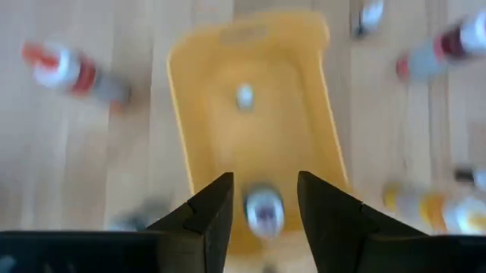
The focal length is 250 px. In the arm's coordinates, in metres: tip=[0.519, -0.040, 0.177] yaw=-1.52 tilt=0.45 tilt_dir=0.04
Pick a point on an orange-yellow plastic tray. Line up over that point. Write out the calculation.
Orange-yellow plastic tray: at (267, 142)
Spot straight below the gripper: (254, 171)
Error right in the picture: about 0.016 m
Error up in the picture: about 0.032 m
Picture right, in the arm's axes = (cos(yaw), sin(yaw)) = (cos(-1.52), sin(-1.52)) = (0.051, -0.999)
Picture up, in the arm's axes = (-sin(yaw), cos(yaw)) = (0.999, 0.051)
Move = error right * picture right + error up * picture up = 0.016 * (0.051, -0.999) + 0.032 * (0.999, 0.051) = (0.033, -0.014) m
Target = tip + move = (0.519, -0.040) + (0.033, -0.014) = (0.552, -0.054) m
Length of the move = sqrt(0.033^2 + (-0.014)^2) = 0.036 m
Already lined up (within 0.02 m)? 0.036 >= 0.02, so no
